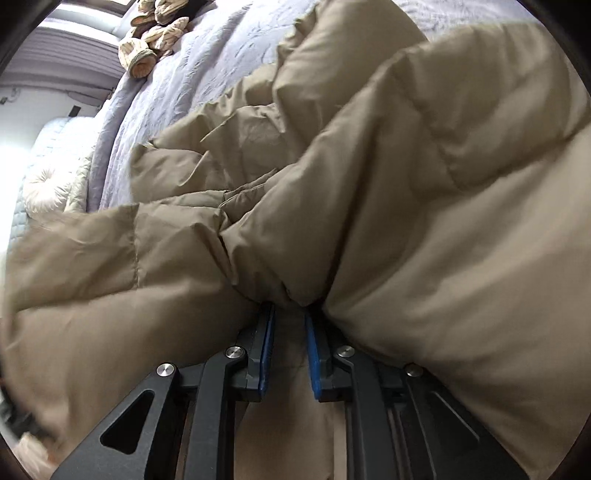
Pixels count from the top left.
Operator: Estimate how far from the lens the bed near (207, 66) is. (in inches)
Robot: I'd say 9.3 in.
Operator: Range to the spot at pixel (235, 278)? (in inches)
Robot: It's 3.8 in away.
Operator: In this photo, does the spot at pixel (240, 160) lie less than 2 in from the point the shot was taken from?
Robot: No.
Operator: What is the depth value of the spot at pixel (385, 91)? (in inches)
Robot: Looks like 2.5 in.
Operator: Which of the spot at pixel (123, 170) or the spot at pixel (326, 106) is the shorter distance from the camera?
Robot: The spot at pixel (326, 106) is closer.
